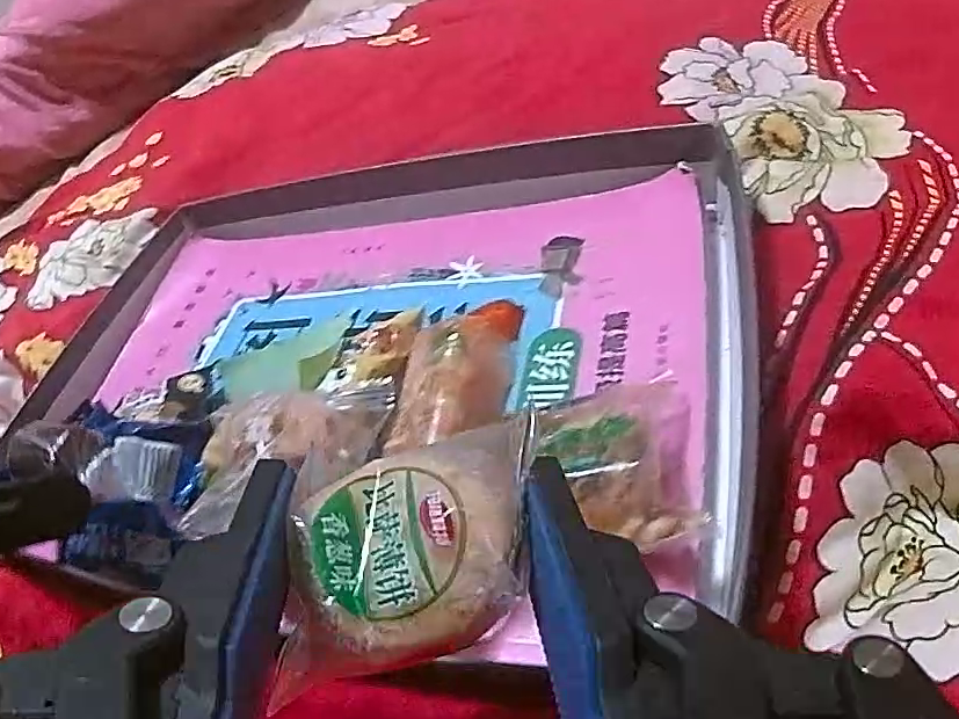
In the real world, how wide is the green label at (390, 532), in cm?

2.5

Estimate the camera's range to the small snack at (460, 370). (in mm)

203

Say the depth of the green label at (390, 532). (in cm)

11.3

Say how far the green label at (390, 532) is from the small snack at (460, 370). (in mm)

94

